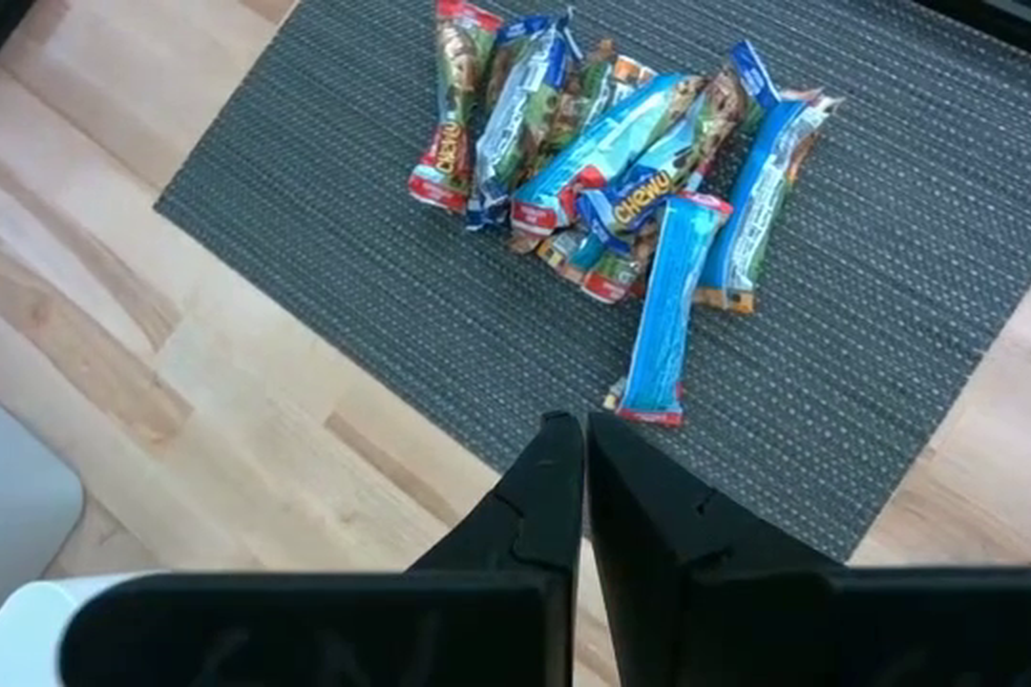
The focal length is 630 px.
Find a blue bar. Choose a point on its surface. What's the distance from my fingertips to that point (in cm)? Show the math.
Where the fingertips would meet: at (592, 447), depth: about 10.9 cm
Blue bar: at (663, 306), depth: about 32.2 cm
Forward = object depth - fingertip depth = 32.2 - 10.9 = 21.3 cm
Right of the fingertips: about 5.7 cm
Down from the fingertips: about -3.7 cm
Distance = sqrt(forward^2 + right^2 + down^2) = sqrt(21.3^2 + 5.7^2 + (-3.7)^2) = 22.4 cm
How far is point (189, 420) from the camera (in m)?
0.404
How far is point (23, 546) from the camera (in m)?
0.370
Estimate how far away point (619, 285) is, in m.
0.343
